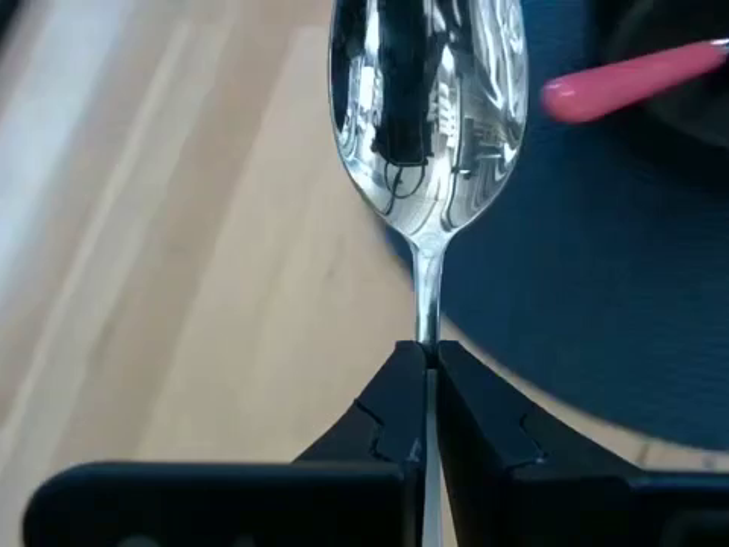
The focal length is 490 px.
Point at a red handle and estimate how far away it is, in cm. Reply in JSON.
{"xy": [585, 93], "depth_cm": 16.9}
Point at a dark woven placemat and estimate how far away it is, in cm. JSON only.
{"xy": [646, 272], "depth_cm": 23.1}
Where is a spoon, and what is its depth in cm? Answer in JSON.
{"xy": [427, 55], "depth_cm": 9.8}
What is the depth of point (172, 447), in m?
0.26
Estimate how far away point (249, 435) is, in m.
0.26
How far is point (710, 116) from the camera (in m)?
0.24
